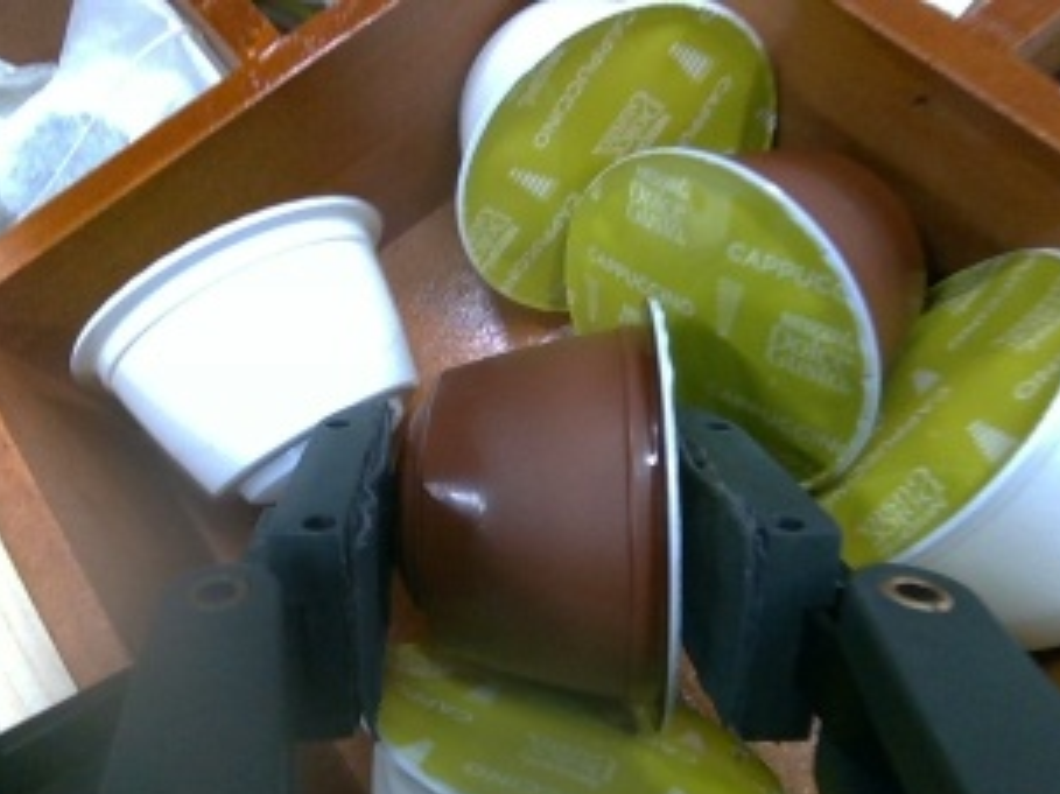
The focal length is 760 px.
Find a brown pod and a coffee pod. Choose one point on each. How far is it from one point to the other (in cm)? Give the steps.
Brown pod: pixel (536, 494), depth ≈ 7.5 cm
Coffee pod: pixel (764, 239), depth ≈ 9.3 cm
Difference across the image ≈ 4.2 cm
Depth difference = 9.3 - 7.5 = 1.8 cm
Total distance = √(difference across the image² + depth difference²) = √(4.2² + 1.8²) = 4.6 cm
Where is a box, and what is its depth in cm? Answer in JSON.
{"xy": [914, 92], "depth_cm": 9.8}
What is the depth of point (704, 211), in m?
0.098
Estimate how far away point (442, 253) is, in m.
0.151
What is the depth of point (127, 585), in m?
0.095
